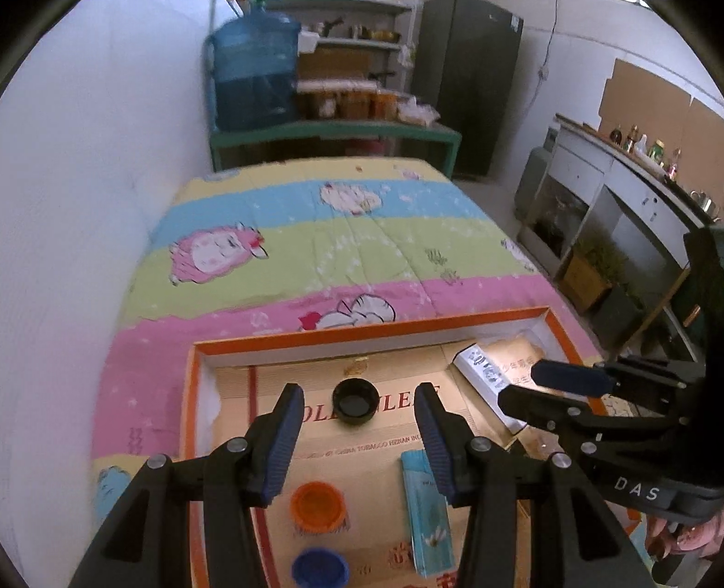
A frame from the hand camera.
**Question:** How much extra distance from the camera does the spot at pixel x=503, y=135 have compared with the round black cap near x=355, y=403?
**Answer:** 1.616 m.

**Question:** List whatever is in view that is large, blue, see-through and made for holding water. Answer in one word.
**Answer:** Jug

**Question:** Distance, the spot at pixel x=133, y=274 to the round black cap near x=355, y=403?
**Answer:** 0.297 m.

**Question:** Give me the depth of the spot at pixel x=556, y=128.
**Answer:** 1.136 m.

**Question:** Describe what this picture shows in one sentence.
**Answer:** A black gripper is held over an orange-edged tray with round caps and small boxes in it, on a table with a colourful striped cloth.

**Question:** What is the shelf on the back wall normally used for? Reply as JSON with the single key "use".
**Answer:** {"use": "storing things"}

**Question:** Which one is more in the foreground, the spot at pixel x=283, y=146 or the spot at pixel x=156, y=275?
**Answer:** The spot at pixel x=156, y=275.

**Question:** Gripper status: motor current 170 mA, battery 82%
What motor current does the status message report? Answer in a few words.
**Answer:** 170 mA

